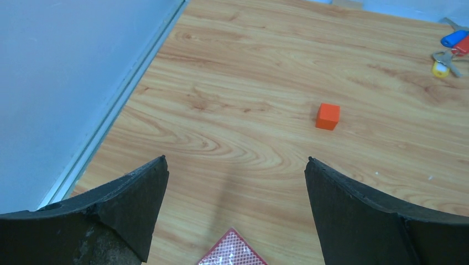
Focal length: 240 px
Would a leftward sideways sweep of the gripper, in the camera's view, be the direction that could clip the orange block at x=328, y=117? no
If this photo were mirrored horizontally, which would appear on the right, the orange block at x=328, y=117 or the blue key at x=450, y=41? the orange block
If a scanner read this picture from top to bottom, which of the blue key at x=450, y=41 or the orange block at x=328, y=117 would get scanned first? the blue key
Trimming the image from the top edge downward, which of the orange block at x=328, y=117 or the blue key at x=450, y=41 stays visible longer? the orange block
